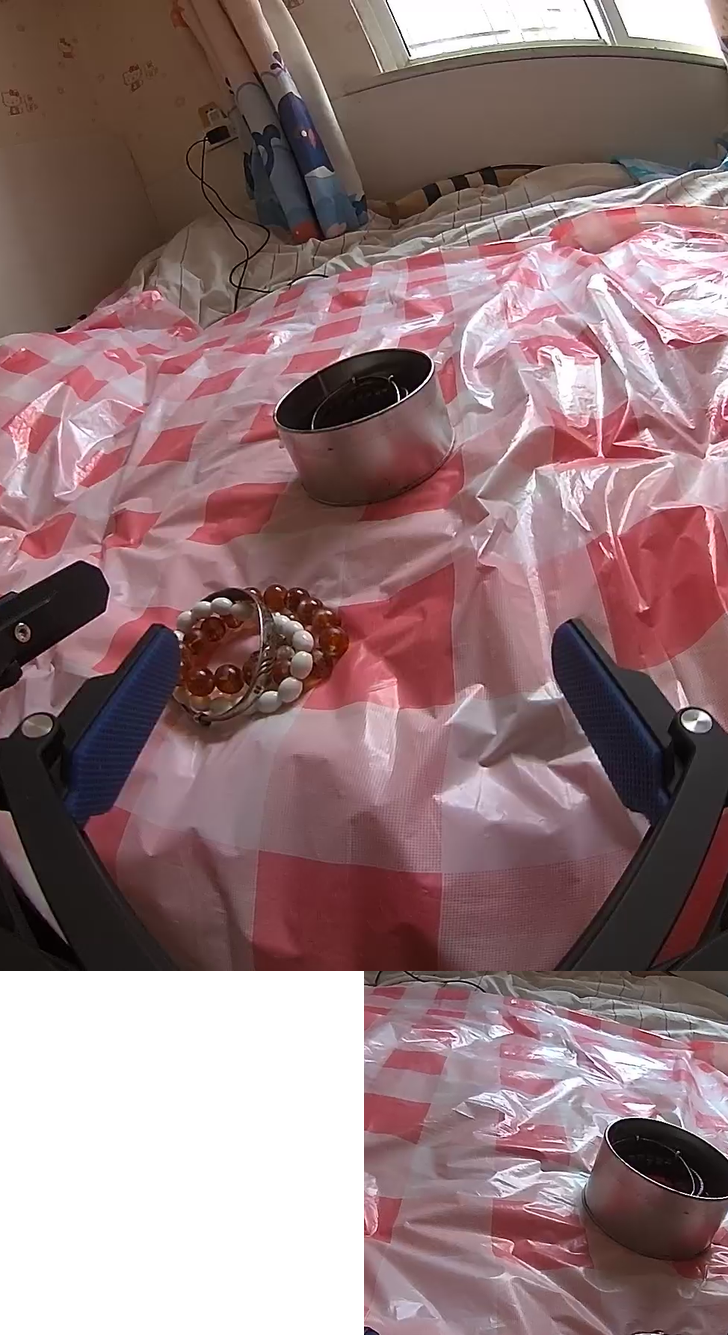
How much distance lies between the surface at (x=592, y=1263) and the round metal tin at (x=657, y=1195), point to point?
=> roughly 5 cm
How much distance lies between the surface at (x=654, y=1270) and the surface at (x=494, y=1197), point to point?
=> roughly 11 cm
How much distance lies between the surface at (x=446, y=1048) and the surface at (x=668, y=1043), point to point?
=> roughly 41 cm
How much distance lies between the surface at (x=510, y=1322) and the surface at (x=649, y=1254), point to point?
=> roughly 11 cm
